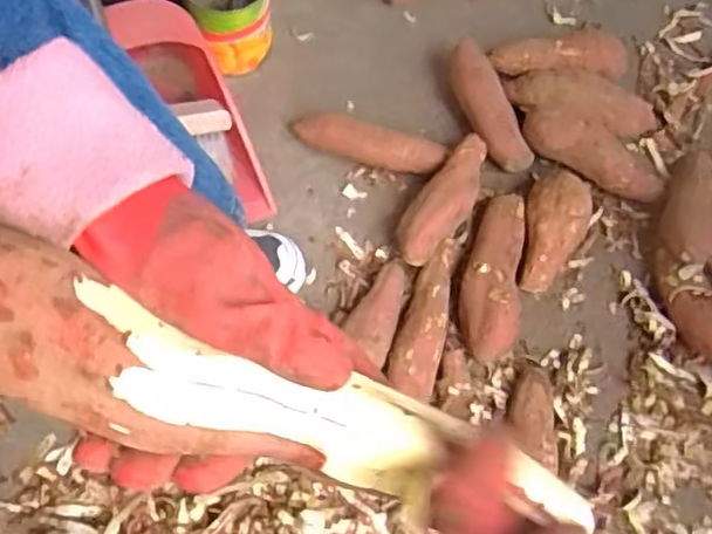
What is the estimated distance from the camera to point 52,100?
0.923 ft

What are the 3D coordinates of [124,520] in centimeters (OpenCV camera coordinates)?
(-21.7, 23.8, 69.7)

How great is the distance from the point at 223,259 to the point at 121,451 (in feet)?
0.29

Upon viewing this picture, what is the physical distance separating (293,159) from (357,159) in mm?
77

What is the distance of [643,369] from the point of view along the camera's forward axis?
31.50 inches

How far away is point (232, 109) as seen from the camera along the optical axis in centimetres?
81.7

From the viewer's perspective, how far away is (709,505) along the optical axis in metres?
0.75

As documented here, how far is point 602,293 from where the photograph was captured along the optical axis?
2.749 feet

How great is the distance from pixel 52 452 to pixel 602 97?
2.335ft

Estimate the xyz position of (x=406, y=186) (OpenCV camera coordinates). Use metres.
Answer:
(0.060, -0.094, 0.869)

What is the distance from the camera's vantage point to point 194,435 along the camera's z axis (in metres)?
0.29

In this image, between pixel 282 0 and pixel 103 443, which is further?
pixel 282 0

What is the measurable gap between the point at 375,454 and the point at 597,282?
0.60 m

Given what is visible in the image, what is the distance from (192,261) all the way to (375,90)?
2.237ft

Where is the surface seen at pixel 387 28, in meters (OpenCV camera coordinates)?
(0.040, -0.310, 0.966)

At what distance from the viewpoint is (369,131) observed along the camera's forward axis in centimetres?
85.2

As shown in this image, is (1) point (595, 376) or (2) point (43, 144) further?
(1) point (595, 376)

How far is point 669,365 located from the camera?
0.80m

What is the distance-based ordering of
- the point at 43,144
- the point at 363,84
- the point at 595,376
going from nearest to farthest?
1. the point at 43,144
2. the point at 595,376
3. the point at 363,84

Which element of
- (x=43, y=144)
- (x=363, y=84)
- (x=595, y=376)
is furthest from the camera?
(x=363, y=84)

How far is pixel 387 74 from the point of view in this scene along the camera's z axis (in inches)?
36.59

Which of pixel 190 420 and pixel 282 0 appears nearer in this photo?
pixel 190 420

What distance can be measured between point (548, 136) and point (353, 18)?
314mm
